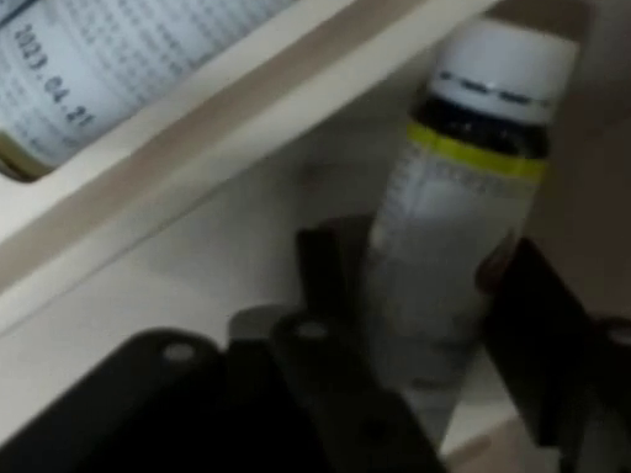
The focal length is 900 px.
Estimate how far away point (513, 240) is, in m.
0.149
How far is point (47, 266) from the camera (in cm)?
15.1
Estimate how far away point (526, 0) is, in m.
0.154
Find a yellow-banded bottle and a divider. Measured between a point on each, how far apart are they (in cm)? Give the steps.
Yellow-banded bottle: at (452, 218), depth ≈ 14.2 cm
Divider: at (137, 196), depth ≈ 14.9 cm
Gap across the image ≈ 5.1 cm
Depth gap = 14.9 - 14.2 = 0.7 cm
Straight-line distance = sqrt(gap across the image^2 + depth gap^2) = sqrt(5.1^2 + 0.7^2) = 5.1 cm
